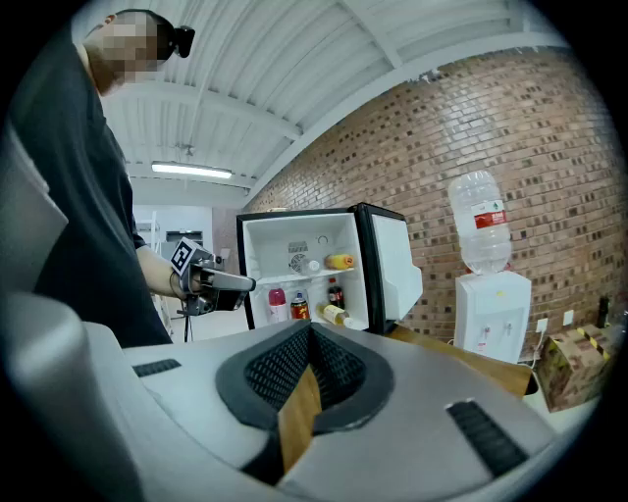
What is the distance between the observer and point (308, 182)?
1.72m

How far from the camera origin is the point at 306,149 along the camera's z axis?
1.72 metres

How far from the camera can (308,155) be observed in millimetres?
1699

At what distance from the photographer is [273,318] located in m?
0.54

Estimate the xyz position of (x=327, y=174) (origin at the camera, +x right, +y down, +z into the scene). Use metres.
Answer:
(0.151, -0.815, 1.513)

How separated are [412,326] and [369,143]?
5.311ft

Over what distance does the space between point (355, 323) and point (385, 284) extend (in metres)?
0.19

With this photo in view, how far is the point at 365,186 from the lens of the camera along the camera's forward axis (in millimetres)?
1221

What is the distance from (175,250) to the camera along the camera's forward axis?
0.826ft

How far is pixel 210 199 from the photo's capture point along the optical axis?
2.78 metres

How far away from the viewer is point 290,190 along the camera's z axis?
197.3 cm

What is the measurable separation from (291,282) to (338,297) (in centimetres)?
21.5

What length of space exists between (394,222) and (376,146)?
3.096 feet

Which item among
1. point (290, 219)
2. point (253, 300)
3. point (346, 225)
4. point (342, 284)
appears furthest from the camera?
point (342, 284)

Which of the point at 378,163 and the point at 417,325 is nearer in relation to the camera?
the point at 417,325

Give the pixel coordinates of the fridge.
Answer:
(303, 265)

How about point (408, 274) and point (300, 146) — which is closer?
point (408, 274)

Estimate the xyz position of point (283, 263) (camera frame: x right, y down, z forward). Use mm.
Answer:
(-137, 66, 658)
